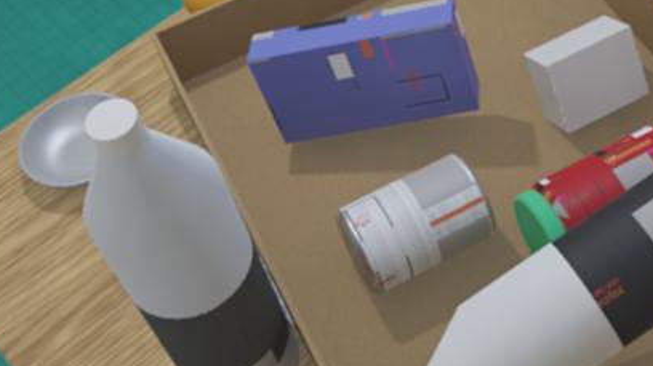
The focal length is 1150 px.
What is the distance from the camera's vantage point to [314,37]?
0.951 m

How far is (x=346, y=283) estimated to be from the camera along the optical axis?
942mm

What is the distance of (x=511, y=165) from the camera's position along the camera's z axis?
3.207ft

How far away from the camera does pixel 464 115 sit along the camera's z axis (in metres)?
1.018

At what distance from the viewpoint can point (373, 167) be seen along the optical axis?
100.5 centimetres
